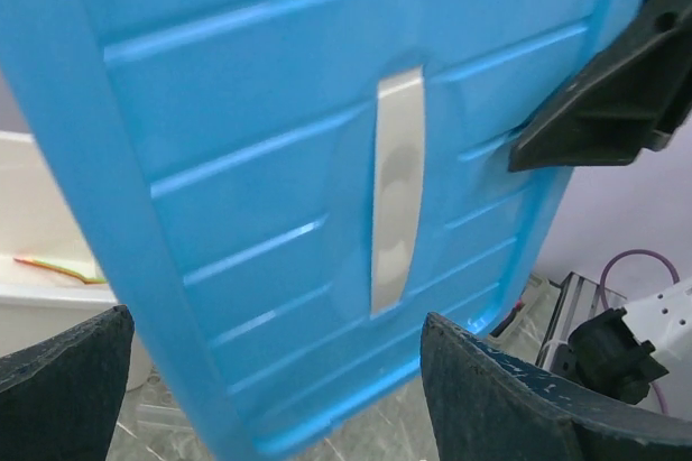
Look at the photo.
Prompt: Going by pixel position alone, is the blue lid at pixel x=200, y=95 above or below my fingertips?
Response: above

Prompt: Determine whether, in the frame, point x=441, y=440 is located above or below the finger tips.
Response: below

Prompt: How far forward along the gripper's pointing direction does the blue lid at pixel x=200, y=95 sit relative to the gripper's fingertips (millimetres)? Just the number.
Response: 46

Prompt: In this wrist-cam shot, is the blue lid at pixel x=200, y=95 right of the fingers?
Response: no

